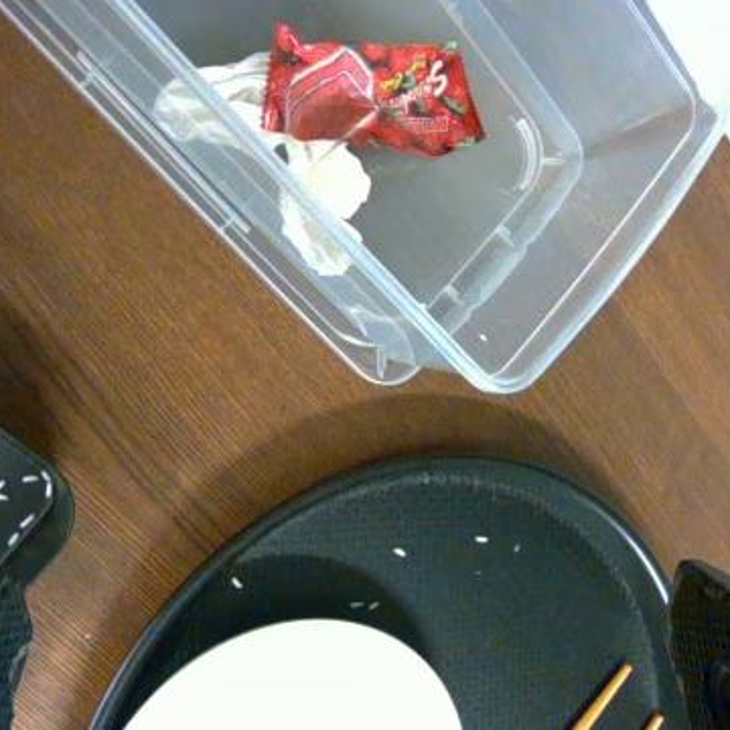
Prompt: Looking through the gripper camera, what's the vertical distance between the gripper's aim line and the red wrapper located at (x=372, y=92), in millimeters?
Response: 52 millimetres up.

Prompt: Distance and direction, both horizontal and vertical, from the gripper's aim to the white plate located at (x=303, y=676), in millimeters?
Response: 24 millimetres to the left; 205 millimetres down.

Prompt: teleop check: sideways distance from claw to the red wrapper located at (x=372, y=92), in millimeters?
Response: 9 millimetres to the right.

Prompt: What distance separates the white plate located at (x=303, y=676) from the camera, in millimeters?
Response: Approximately 321 millimetres.

